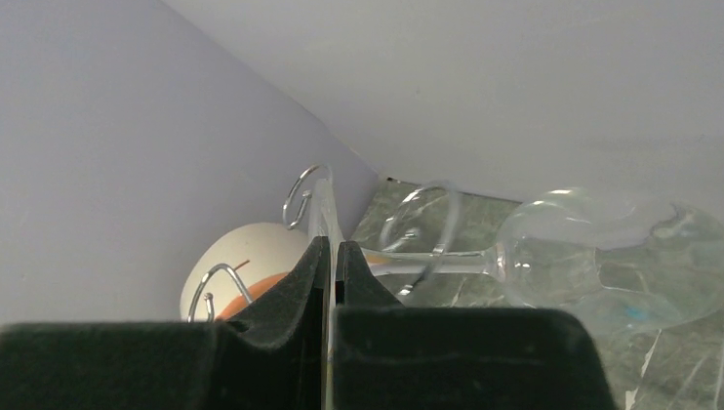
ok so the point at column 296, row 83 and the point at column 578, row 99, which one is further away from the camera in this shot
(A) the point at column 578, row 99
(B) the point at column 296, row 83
B

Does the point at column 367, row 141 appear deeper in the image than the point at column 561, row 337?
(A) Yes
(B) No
A

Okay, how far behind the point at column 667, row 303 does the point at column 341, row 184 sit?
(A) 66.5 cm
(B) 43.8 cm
B

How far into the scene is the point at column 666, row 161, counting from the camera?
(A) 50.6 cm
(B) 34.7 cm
B

